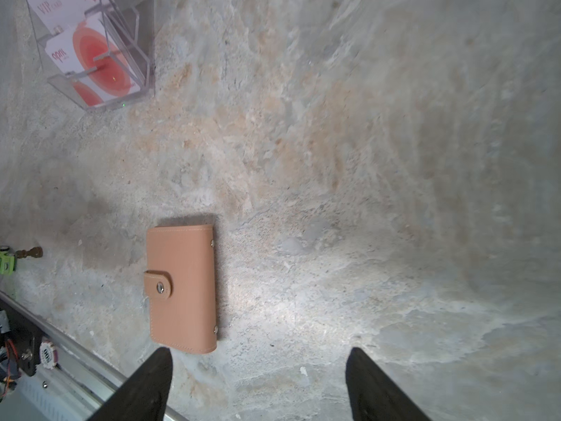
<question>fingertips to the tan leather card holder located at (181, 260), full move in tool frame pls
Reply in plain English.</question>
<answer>The TCP reaches the tan leather card holder located at (181, 260) after a tool-frame translation of 7.1 centimetres left, 3.8 centimetres down and 11.7 centimetres forward.</answer>
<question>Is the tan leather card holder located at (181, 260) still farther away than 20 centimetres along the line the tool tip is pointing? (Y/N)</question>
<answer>N.</answer>
